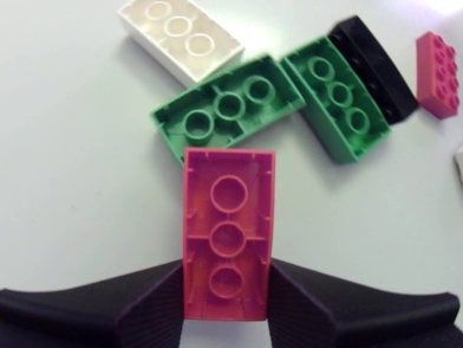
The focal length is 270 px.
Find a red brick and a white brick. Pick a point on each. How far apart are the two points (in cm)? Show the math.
Red brick: at (227, 231), depth ≈ 9.6 cm
White brick: at (180, 34), depth ≈ 11.4 cm
Offset in the image plane ≈ 9.3 cm
Depth offset = 11.4 − 9.6 = 1.8 cm
Distance = √(offset in the image plane² + depth offset²) = √(9.3² + 1.8²) = 9.5 cm
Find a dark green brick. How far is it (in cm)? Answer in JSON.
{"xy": [227, 109], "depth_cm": 11.8}
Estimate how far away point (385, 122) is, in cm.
11.9
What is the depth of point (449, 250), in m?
0.149
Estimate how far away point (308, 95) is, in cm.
11.9
